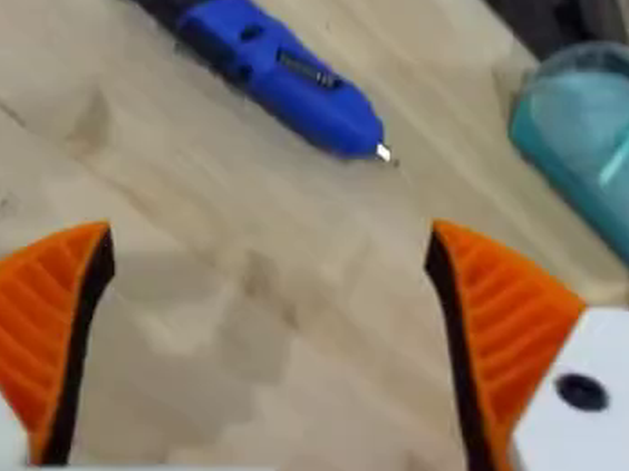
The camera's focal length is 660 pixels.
- How much deeper does the spot at pixel 546,42 sit in the image than the spot at pixel 347,388 in cm? Use a full sentence.
- From the viewpoint, the spot at pixel 546,42 is farther than the spot at pixel 347,388 by approximately 142.4 cm.
- Judging from the image, how far is the spot at pixel 196,441 from the spot at pixel 241,314 in cm? Use a full sentence.
- As the crow flies, the spot at pixel 196,441 to the spot at pixel 241,314 is 8.3 cm.
- How far is the spot at pixel 241,314 from me, looking through this camera in cm? Use a full sentence.
- From the viewpoint of this photo, the spot at pixel 241,314 is 42.9 cm away.
- How far is the spot at pixel 196,441 from where the picture was taken in cm? Use a full sentence.
- The camera sees the spot at pixel 196,441 at a depth of 41.1 cm.
- Guess how far the spot at pixel 178,35 is from the lens. (in cm) Use a full sentence.
- The estimated depth of the spot at pixel 178,35 from the camera is 39.9 cm.
- Which is farther away in this picture, the spot at pixel 93,464 or the spot at pixel 329,450? Use a full sentence.
- Of the spot at pixel 93,464 and the spot at pixel 329,450, the camera is farther from the spot at pixel 329,450.
